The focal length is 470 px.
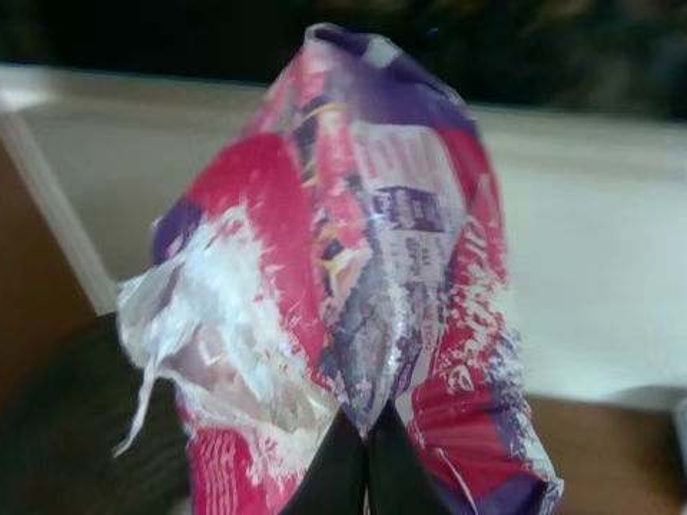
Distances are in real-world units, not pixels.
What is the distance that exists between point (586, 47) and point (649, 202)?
0.172 metres

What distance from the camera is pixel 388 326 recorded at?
90mm

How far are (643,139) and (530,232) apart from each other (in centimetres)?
13.5

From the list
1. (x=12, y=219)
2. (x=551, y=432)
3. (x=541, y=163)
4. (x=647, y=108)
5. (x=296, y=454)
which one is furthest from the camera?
(x=551, y=432)

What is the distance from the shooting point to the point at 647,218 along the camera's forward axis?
17.20 inches

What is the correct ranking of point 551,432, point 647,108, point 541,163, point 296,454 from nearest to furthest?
point 296,454 < point 541,163 < point 647,108 < point 551,432

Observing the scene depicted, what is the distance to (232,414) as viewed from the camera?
109mm

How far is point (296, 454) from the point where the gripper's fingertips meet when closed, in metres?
0.018

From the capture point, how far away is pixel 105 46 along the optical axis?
1.920 ft

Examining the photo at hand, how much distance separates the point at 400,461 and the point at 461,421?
3.3cm

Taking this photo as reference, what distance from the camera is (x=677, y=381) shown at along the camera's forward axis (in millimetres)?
578

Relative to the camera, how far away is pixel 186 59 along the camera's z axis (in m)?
0.569

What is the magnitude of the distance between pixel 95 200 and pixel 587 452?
72.0cm

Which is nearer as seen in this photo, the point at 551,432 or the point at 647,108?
the point at 647,108

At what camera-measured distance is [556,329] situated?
1.822 ft

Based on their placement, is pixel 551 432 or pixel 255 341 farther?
pixel 551 432

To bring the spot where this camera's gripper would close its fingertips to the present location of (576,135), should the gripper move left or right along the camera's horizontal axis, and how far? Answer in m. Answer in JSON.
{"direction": "right", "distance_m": 0.215}

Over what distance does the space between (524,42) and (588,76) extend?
7.8 cm

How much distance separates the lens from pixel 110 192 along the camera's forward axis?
0.602 metres

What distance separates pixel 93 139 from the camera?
557 mm

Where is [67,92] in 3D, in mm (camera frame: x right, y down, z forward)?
(-306, -185, 534)

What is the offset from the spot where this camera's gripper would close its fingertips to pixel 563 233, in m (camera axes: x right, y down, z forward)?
(0.222, -0.058, 0.371)

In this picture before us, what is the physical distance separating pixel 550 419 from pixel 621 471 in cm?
10.2

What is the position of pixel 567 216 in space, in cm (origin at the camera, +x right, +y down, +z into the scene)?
(22.5, -4.1, 45.1)

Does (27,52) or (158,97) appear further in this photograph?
(27,52)

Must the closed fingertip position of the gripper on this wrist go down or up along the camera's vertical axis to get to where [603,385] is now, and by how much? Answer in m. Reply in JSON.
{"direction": "down", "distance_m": 0.141}

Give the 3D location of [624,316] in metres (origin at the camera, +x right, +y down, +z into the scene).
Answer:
(0.330, 0.070, 0.522)
